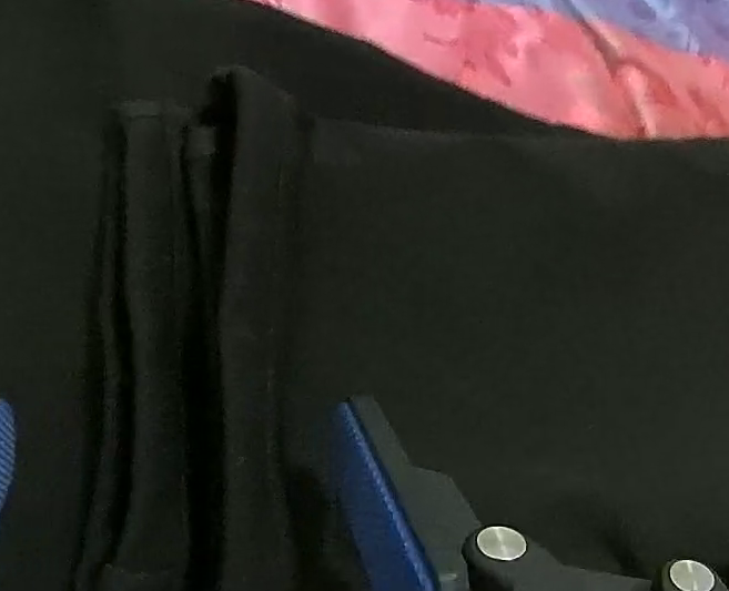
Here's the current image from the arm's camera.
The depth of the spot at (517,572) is 7.8 cm.
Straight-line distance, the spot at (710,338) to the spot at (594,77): 13.7 cm.
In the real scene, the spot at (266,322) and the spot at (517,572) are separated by 7.5 cm, point to point.
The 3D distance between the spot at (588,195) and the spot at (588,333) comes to 4.6 cm.
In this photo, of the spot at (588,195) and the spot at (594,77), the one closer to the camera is the spot at (588,195).
